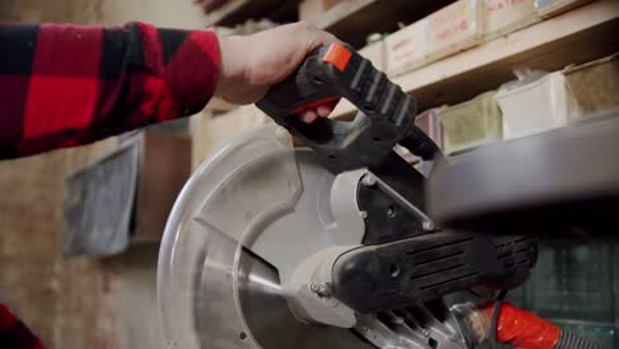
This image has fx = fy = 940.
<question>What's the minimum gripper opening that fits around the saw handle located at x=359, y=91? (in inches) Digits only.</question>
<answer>4.7</answer>
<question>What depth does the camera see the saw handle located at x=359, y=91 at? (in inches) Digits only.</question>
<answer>39.1</answer>
